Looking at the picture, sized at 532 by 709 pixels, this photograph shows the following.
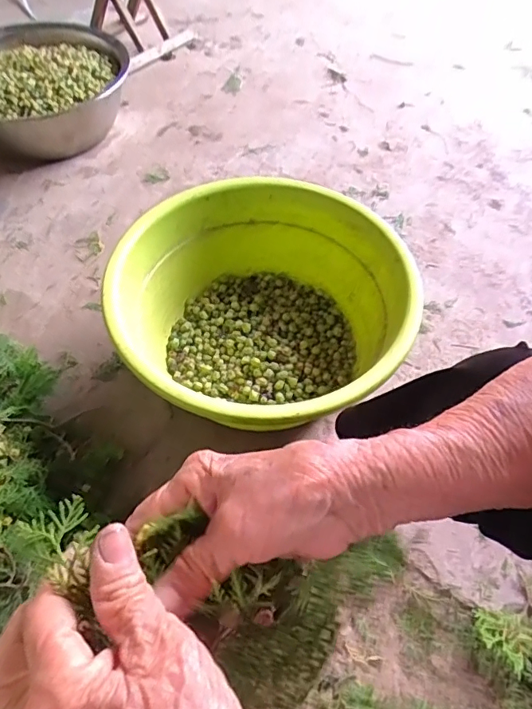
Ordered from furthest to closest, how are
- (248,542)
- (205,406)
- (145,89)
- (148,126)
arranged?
1. (145,89)
2. (148,126)
3. (205,406)
4. (248,542)

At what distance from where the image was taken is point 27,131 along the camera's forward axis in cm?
102.9

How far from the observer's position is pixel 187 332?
84.5cm

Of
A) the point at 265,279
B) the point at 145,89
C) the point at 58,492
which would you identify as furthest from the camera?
the point at 145,89

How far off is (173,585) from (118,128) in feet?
3.996

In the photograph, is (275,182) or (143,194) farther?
(143,194)

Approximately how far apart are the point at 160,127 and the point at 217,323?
63.6 centimetres

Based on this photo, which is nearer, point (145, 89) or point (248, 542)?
point (248, 542)

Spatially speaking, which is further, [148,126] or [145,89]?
[145,89]

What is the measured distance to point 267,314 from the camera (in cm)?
86.3

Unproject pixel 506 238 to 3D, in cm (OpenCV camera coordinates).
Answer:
(50.9, -24.5, 101.2)

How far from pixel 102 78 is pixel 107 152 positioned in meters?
0.158

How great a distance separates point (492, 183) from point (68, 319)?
0.984m

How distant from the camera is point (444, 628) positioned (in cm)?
63.2

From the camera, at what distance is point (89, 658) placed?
187 mm

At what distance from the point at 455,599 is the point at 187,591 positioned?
0.557m

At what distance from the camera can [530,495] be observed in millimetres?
245

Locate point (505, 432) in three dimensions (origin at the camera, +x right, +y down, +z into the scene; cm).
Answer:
(12.0, 3.9, 24.1)

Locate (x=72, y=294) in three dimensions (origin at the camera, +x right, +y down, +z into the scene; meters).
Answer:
(-0.371, -0.116, 0.921)

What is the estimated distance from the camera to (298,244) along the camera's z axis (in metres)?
0.866

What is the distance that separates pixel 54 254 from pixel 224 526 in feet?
2.966

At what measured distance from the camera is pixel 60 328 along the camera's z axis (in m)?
0.880

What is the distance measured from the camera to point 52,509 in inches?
25.31
